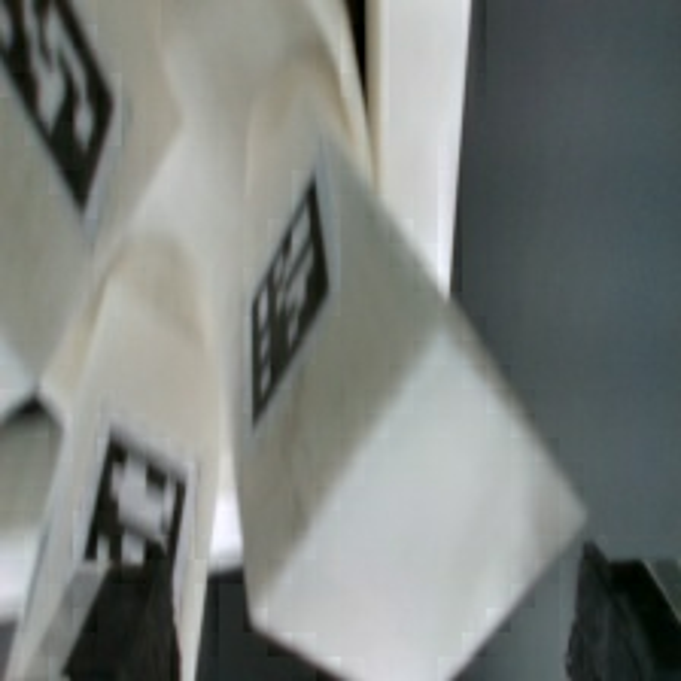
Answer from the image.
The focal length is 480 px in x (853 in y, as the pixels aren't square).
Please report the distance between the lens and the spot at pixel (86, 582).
7.4 centimeters

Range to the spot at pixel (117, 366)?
12.3 centimeters

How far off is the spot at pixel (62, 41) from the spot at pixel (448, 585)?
7.7 centimeters

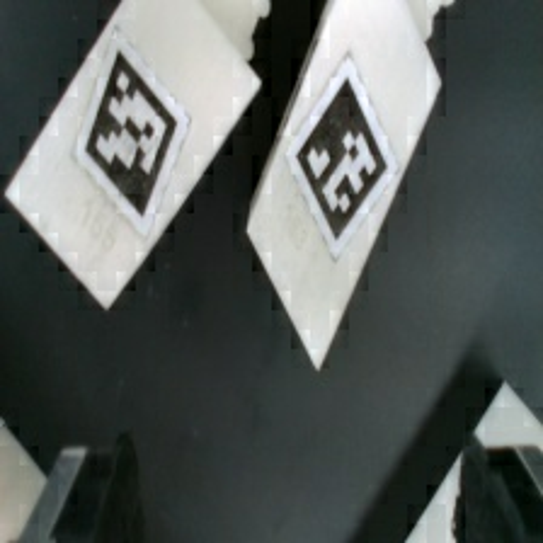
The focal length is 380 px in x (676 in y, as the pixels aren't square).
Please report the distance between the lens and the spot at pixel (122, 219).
11.7 centimeters

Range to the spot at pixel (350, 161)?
11.7 centimeters

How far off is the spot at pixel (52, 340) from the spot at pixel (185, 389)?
5.5 centimeters

